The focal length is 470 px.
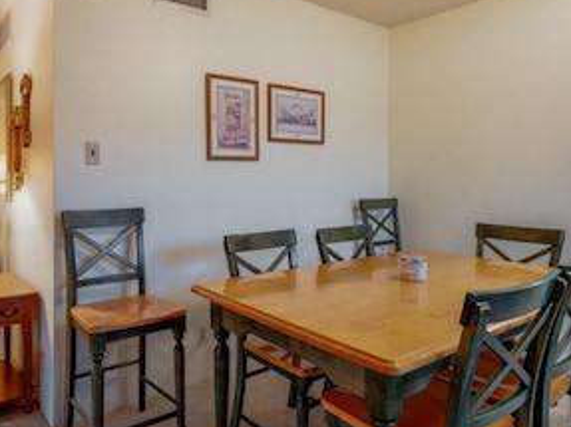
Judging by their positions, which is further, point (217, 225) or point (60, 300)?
point (217, 225)

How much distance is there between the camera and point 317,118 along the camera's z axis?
10.9 feet

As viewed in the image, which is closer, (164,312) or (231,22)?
(164,312)

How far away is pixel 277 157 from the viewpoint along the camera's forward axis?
10.1 feet

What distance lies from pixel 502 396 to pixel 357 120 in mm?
2413

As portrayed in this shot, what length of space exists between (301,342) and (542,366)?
2.30 feet

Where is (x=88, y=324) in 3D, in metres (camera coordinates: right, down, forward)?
(-0.82, 0.46, 1.85)

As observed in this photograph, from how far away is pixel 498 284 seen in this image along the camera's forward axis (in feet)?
6.70

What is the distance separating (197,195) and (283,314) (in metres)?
1.32

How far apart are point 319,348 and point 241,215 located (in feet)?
5.13

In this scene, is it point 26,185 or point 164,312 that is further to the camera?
point 26,185

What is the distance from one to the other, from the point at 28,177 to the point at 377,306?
210 cm

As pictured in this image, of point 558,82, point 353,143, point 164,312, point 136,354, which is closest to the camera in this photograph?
point 164,312

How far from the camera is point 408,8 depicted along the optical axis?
3452 millimetres

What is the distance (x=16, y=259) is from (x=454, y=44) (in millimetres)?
3373

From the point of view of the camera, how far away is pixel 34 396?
2.43 metres

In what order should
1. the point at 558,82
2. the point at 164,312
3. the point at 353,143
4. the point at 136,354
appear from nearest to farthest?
the point at 164,312
the point at 136,354
the point at 558,82
the point at 353,143

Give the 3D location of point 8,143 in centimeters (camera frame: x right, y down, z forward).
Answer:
(-175, -44, 274)

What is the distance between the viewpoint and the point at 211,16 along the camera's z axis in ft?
8.84

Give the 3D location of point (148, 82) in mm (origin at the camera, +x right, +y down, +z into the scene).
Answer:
(-764, -716, 2447)

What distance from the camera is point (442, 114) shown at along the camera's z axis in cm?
360

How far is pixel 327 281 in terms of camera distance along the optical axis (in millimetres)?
2074

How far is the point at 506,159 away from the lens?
3.30 m
